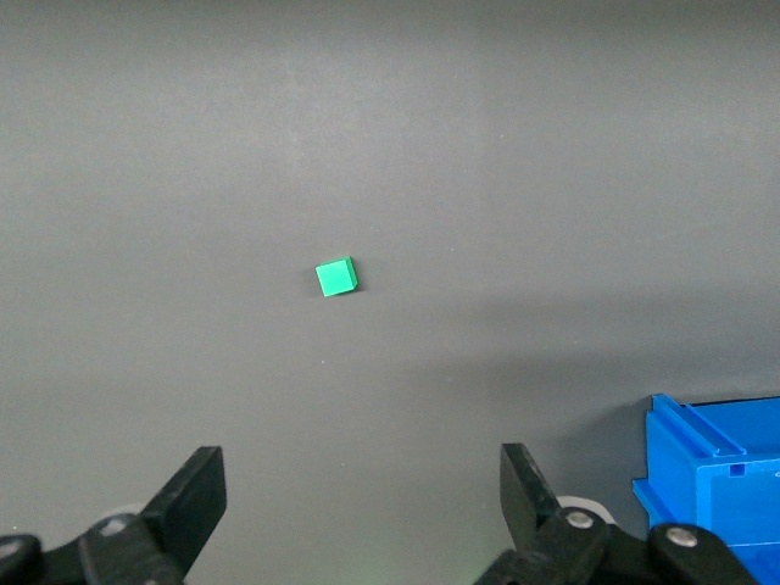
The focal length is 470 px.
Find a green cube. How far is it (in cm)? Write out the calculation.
Pixel: (336, 278)
Opposite edges: (320, 283), (357, 271)
Apparent size = √((357 − 320)² + (283 − 271)²) = 39 px
True size ≈ 4.4 cm
Distance from the camera = focal length × true size / apparent size = 470 × 4.4 / 39 = 53.0 cm
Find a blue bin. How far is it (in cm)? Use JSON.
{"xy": [713, 475], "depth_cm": 44.5}
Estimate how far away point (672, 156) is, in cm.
51.2
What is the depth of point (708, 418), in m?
0.539
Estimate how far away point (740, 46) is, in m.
0.485
